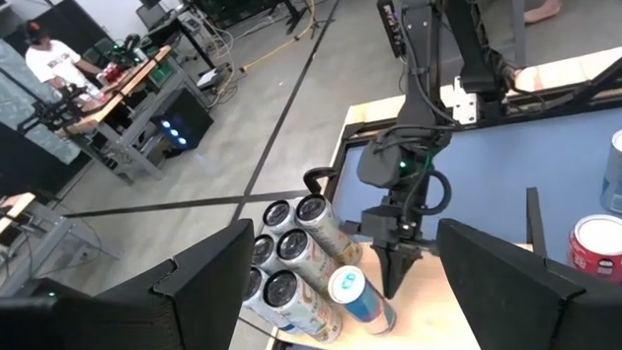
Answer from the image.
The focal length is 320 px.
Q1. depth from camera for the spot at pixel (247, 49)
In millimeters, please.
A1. 4986 mm

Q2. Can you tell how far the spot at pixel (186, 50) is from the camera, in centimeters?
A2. 512.7 cm

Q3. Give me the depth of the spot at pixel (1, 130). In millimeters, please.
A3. 3996 mm

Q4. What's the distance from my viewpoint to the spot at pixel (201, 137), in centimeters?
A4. 370.1 cm

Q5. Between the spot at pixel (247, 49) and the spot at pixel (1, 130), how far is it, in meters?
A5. 3.335 m

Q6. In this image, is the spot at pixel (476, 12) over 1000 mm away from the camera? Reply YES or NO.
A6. NO

